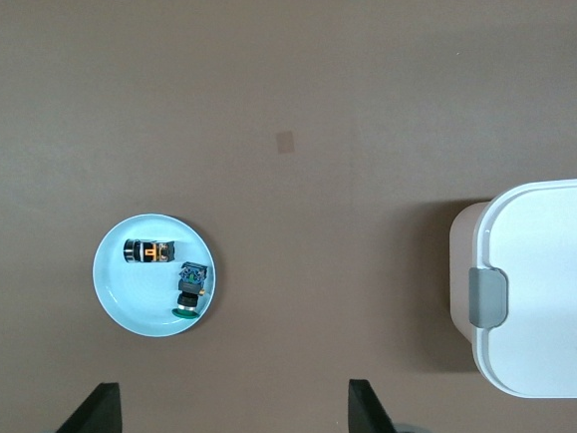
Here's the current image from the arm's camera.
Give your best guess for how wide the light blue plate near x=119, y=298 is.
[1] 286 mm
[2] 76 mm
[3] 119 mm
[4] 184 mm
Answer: 4
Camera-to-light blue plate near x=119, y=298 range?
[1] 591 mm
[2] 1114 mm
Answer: 1
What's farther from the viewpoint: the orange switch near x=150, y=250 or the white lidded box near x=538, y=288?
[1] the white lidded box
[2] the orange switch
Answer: 2
